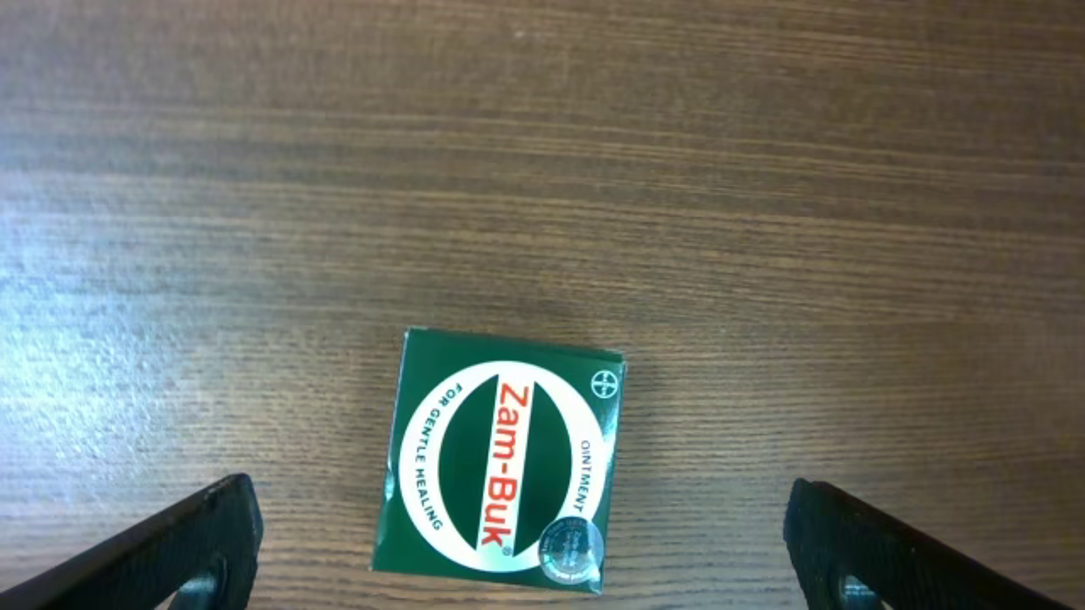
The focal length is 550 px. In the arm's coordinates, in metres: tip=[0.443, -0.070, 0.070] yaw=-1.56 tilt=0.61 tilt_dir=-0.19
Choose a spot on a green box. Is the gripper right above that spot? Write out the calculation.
Green box: at (495, 509)
Going straight down, the gripper lands at: (511, 467)
Error right in the picture ≈ -0.004 m
Error up in the picture ≈ -0.011 m
Picture right, in the arm's axes = (cos(yaw), sin(yaw)) = (cos(-1.56), sin(-1.56)) = (0.011, -1.000)
Picture up, in the arm's axes = (-sin(yaw), cos(yaw)) = (1.000, 0.011)
Move = error right * picture right + error up * picture up = -0.004 * (0.011, -1.000) + (-0.011) * (1.000, 0.011) = (-0.011, 0.004) m
New position = tip + move = (0.443, -0.070) + (-0.011, 0.004) = (0.432, -0.066) m
Length of the move = sqrt((-0.011)^2 + 0.004^2) = 0.012 m
Lined up (within 0.02 m)? 0.012 < 0.02, so yes
